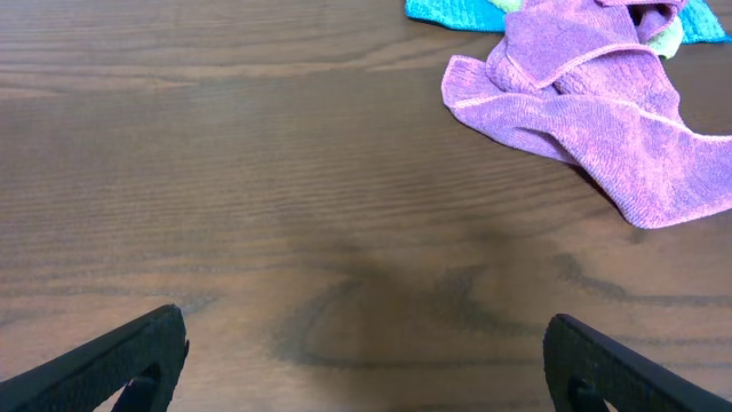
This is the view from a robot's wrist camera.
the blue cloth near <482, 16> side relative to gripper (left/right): right
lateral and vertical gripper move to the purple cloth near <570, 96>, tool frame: right 0.135 m / up 0.035 m
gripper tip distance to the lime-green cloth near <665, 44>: 0.384 m
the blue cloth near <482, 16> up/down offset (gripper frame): up 0.088 m
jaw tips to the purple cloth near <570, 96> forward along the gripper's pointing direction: 0.179 m
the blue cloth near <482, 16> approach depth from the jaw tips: 0.318 m
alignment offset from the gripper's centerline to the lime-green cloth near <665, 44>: right 0.259 m / up 0.065 m
